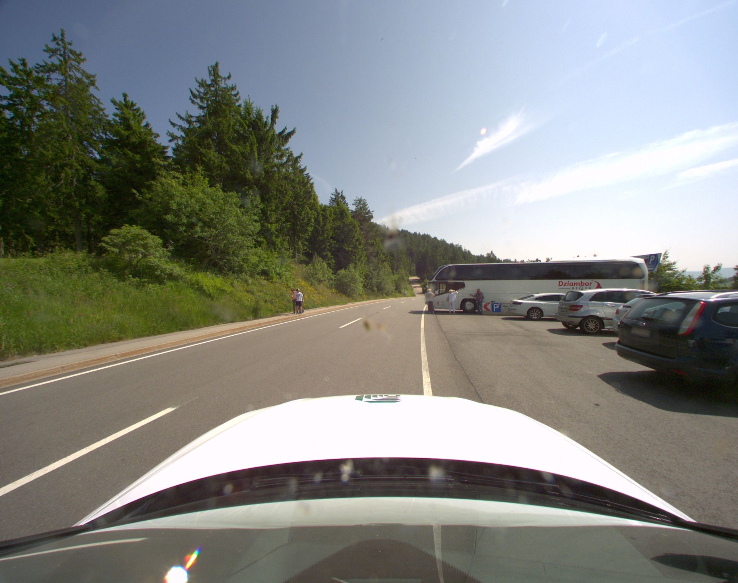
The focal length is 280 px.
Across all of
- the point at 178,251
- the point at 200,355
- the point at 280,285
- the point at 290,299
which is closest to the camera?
the point at 200,355

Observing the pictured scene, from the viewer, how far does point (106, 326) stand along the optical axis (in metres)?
8.71

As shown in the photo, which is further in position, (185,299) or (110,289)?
(185,299)

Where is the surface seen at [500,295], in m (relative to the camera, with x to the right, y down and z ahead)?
(8.36, 0.36, 18.33)

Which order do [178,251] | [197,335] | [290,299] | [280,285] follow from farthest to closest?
1. [280,285]
2. [290,299]
3. [178,251]
4. [197,335]

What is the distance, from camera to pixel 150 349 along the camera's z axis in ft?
24.3

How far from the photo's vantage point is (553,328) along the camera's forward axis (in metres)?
10.9

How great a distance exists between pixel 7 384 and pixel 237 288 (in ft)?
45.0

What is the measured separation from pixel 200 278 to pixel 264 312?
4081mm

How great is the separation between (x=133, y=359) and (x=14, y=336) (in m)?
3.19

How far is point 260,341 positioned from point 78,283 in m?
7.23

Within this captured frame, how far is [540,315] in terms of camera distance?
1405cm

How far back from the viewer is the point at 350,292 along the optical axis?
3811 centimetres

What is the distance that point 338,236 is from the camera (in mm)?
47175

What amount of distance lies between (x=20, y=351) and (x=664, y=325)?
13453 mm

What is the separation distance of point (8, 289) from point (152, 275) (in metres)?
4.61

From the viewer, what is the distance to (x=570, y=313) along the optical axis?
32.7 feet

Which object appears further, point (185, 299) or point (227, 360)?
point (185, 299)

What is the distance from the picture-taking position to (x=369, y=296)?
49947 millimetres

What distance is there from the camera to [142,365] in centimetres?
601

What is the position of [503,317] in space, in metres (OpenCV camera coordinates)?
(7.22, 1.54, 15.46)

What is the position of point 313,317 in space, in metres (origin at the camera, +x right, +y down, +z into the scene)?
(-3.66, 1.61, 16.50)

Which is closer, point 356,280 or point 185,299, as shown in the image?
point 185,299
